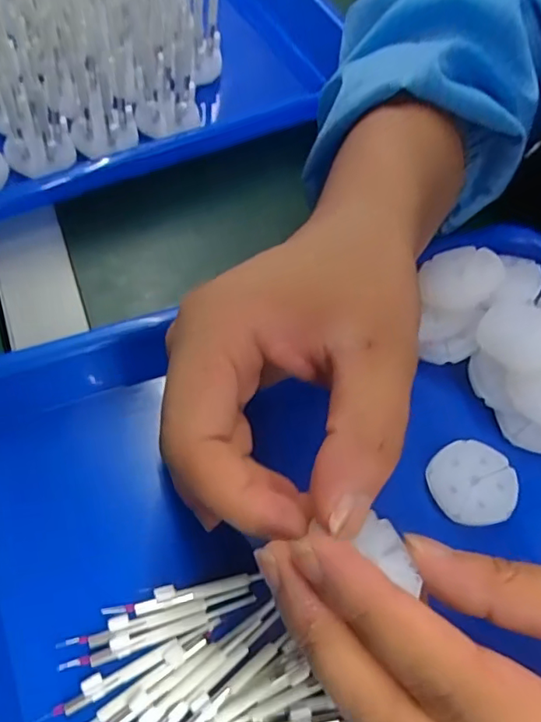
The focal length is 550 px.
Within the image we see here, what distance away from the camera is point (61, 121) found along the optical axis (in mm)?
315

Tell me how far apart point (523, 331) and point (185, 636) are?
0.671 feet

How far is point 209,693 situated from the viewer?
189mm

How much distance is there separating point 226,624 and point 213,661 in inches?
0.59

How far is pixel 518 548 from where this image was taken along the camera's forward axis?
26.7 centimetres

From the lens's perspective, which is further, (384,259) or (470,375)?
(470,375)

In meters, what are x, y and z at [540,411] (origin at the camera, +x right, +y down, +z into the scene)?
(0.121, 0.028, 0.269)

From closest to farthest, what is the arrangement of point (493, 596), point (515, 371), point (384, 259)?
point (493, 596) → point (384, 259) → point (515, 371)

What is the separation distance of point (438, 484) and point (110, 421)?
153 millimetres

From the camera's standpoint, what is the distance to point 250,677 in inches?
7.67

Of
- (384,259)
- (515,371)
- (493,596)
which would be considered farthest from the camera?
(515,371)

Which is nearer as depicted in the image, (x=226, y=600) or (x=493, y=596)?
(x=493, y=596)

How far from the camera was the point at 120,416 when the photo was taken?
0.836 feet

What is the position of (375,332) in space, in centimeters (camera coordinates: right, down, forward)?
(3.0, -0.6, 17.6)

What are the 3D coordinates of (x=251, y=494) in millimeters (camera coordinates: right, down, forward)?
(-7, 42, 162)

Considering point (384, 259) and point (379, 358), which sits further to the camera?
point (384, 259)

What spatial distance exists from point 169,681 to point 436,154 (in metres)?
0.234

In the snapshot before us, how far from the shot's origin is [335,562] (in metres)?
0.138

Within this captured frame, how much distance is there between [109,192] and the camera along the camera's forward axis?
0.327 metres

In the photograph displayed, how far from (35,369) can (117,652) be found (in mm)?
124

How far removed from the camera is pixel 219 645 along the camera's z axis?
0.200 meters

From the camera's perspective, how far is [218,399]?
6.51 inches

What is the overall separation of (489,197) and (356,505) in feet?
0.676
